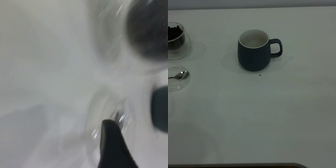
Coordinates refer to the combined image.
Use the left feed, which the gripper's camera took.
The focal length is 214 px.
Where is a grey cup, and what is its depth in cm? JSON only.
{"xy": [163, 108], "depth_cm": 38.6}
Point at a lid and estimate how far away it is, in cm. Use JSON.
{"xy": [110, 108], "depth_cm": 25.9}
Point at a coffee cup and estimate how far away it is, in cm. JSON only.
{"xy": [150, 31], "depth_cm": 20.3}
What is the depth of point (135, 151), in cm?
32.7
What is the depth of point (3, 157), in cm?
13.7
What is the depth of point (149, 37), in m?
0.207
